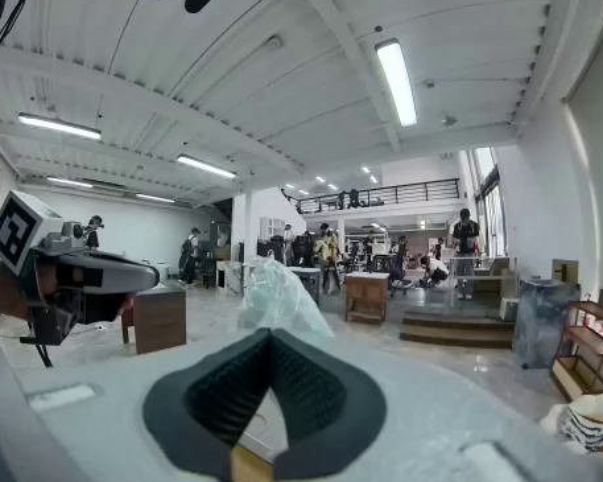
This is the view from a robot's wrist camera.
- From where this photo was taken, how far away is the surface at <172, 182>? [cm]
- 453.6 centimetres
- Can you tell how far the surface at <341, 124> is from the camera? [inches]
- 104.3 inches
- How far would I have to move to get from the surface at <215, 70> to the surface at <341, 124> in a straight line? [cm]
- 183.4 centimetres
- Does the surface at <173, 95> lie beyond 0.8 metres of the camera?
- yes
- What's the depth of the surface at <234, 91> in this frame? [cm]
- 184.3 centimetres
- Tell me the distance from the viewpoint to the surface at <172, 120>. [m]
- 2.172 metres
